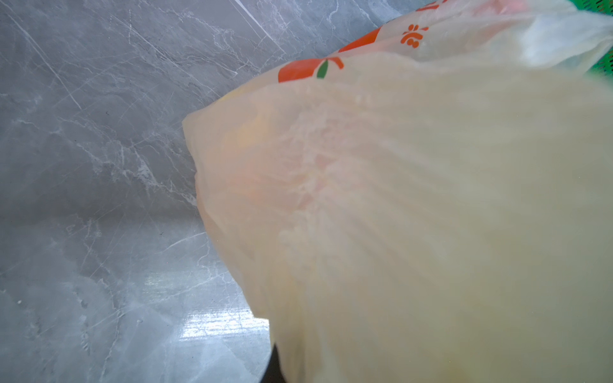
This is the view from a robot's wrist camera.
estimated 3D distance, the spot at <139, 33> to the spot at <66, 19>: 0.073 m.
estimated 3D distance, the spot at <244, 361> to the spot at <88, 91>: 0.323 m.
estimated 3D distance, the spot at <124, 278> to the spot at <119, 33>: 0.256 m.
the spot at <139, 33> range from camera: 0.252 m.
